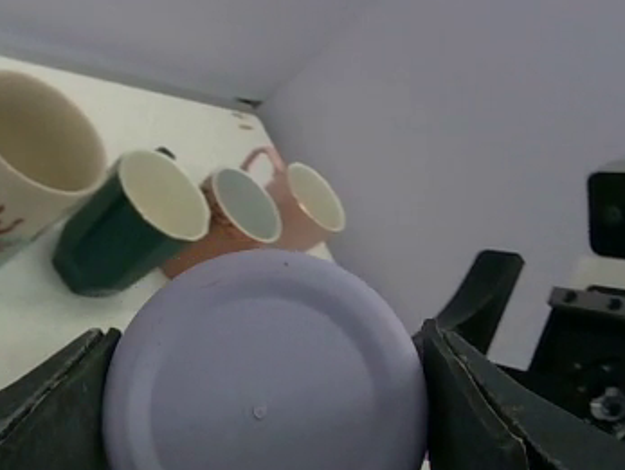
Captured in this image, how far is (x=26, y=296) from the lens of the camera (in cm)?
52.0

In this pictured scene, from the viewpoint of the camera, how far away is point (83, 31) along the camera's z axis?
745 mm

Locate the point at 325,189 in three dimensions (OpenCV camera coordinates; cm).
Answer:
(1.3, -4.8, 76.1)

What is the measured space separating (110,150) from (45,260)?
177 mm

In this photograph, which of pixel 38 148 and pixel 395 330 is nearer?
pixel 395 330

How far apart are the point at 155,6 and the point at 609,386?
2.109 feet

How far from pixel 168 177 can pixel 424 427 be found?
0.455 m

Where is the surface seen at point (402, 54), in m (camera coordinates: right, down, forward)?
(0.119, -0.237, 0.940)

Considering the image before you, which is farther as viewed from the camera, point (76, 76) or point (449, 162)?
point (449, 162)

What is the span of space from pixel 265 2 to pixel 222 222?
361 mm

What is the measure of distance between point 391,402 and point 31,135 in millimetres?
401

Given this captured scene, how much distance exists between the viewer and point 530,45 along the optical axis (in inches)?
33.43

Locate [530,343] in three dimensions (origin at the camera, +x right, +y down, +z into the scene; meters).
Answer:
(0.261, 0.130, 0.840)

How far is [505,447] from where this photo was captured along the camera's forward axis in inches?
3.27

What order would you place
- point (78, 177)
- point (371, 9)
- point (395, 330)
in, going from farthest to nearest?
1. point (371, 9)
2. point (78, 177)
3. point (395, 330)

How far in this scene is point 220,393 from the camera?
130 millimetres

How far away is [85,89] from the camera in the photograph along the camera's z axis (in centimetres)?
72.2

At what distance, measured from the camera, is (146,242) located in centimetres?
51.7

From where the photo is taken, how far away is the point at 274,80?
101.6 cm

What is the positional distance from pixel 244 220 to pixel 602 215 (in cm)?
38.1

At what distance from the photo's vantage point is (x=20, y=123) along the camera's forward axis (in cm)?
45.5

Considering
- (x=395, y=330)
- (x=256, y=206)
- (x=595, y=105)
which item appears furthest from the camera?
(x=595, y=105)

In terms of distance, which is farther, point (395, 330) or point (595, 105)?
point (595, 105)
